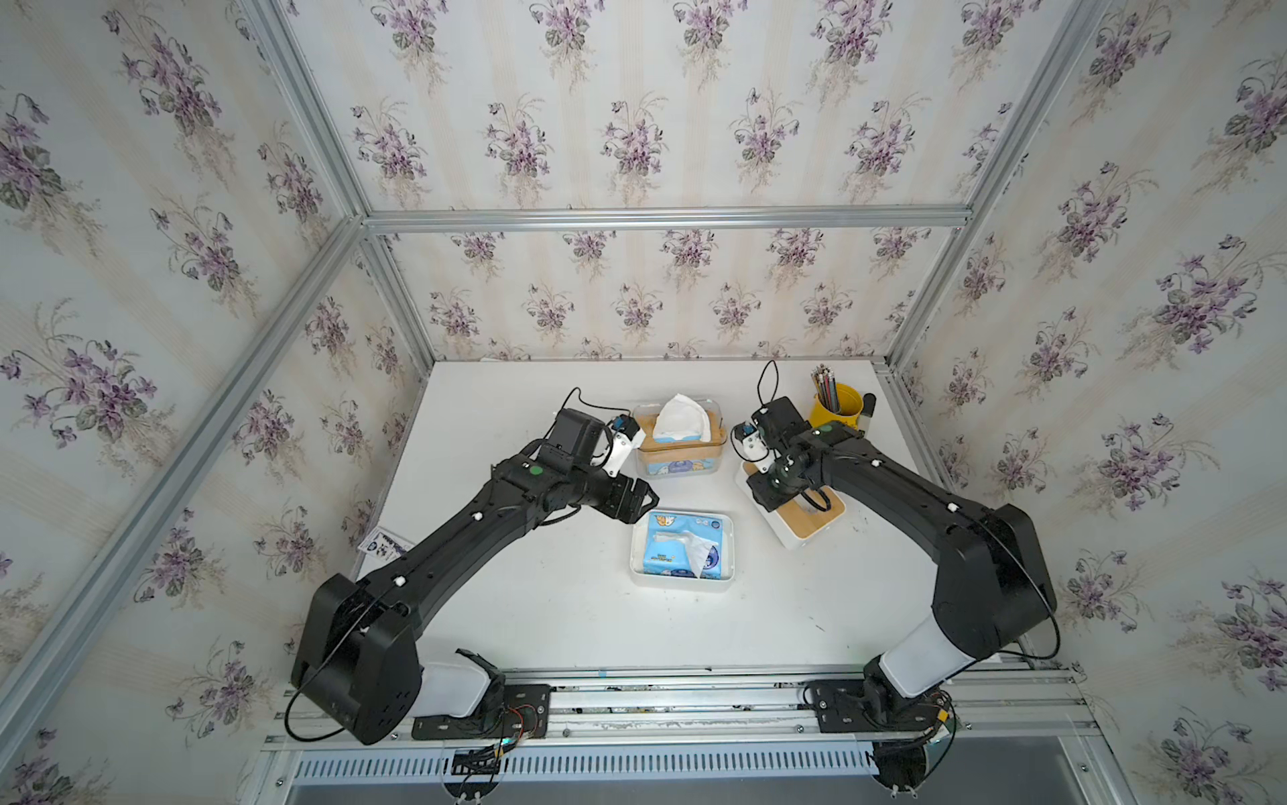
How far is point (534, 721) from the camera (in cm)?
73.2
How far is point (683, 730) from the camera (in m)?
0.74
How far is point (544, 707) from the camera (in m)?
0.74
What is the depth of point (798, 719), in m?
0.74
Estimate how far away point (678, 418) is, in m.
0.99
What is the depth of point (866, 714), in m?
0.73
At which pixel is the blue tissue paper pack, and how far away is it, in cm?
(682, 418), 98.4 cm
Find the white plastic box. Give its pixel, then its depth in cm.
(670, 545), 84.9 cm
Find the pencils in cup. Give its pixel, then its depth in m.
(824, 380), 0.969 m
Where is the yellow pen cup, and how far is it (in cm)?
(849, 404), 101.8 cm
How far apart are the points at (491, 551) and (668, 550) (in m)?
0.39
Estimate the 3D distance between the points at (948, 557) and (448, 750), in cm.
72.7
